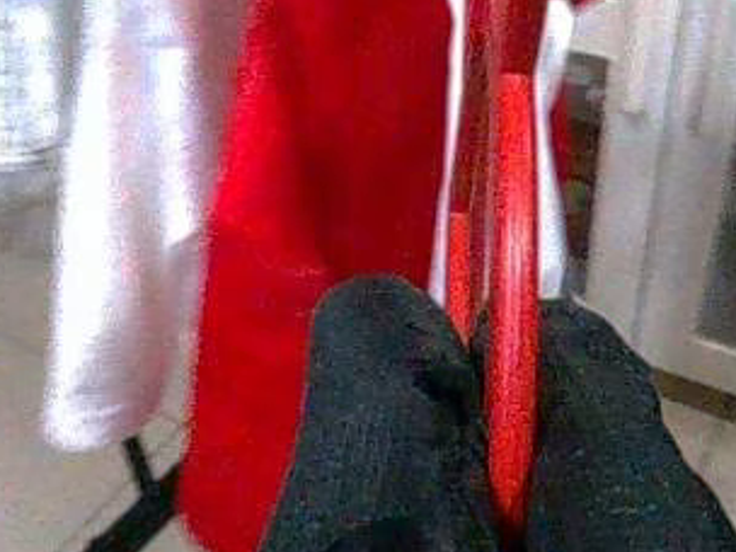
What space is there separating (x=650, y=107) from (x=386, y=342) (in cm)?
88.3

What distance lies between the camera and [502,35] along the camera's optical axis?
0.08 metres

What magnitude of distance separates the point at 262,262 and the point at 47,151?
179 millimetres

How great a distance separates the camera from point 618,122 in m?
0.93

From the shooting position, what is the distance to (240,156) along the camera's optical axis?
1.059 ft

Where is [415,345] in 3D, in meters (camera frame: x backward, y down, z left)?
(-0.078, 0.005, -0.004)

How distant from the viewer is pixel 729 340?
104.6 centimetres

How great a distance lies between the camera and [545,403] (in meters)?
0.07

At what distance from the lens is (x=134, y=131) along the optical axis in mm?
363

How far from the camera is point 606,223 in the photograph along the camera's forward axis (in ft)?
3.33

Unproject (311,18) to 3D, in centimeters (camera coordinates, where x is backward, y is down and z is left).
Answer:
(-31.6, -8.4, 1.8)

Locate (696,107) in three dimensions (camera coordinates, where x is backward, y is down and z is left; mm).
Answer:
(-883, -154, -301)

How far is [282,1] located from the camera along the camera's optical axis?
311mm

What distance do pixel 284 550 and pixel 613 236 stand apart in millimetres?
991

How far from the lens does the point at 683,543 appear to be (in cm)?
6.3
